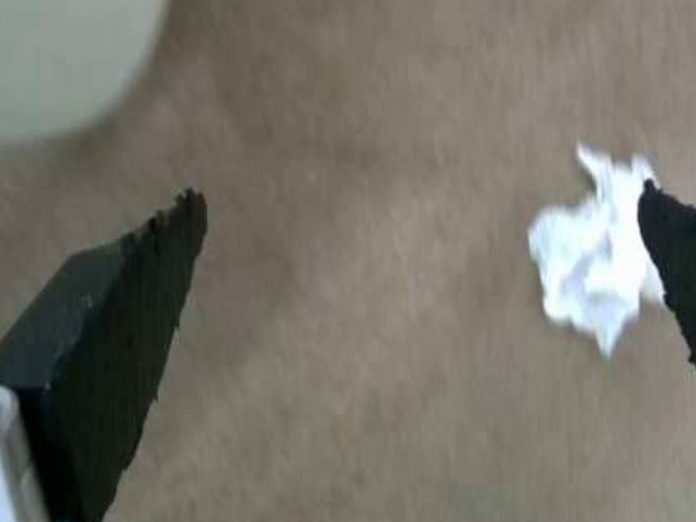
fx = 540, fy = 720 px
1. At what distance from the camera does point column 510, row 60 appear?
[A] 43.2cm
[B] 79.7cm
[A]
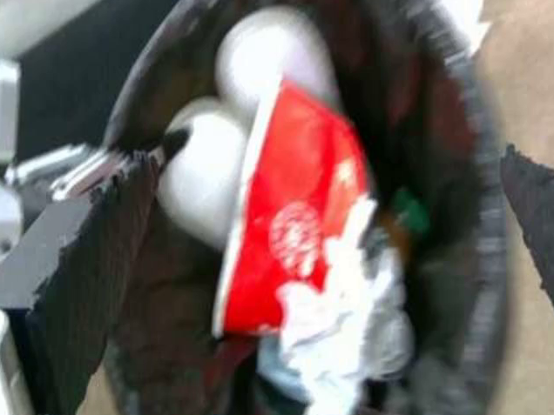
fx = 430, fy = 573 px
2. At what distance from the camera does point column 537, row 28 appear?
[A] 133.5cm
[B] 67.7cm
[B]
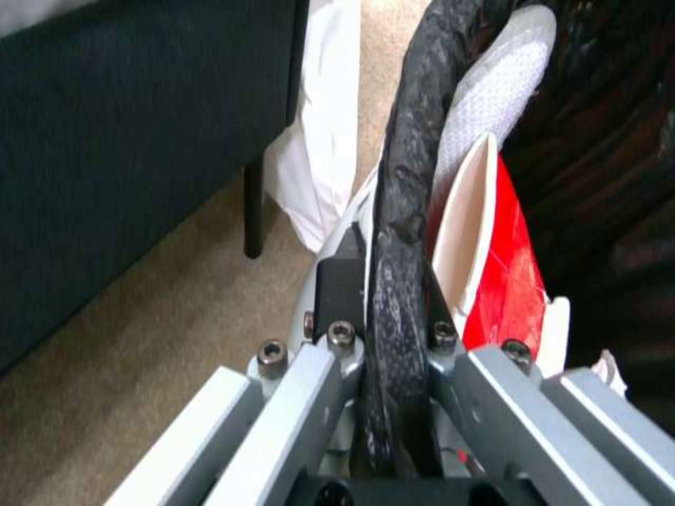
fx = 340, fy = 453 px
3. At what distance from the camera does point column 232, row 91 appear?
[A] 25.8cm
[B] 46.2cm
[A]
